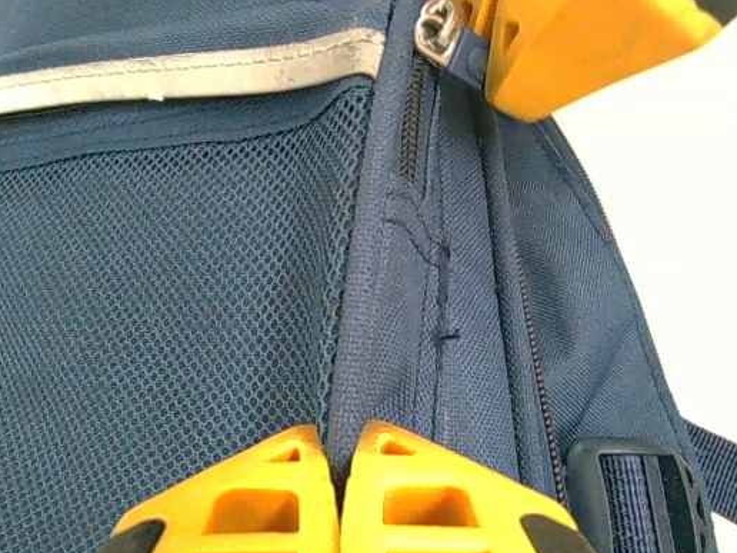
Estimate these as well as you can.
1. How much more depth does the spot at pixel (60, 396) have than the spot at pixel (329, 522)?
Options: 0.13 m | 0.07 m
0.07 m
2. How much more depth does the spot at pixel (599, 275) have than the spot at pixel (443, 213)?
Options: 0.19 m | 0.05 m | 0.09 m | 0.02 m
0.05 m
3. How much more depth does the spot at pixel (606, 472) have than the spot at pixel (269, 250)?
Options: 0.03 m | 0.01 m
0.03 m
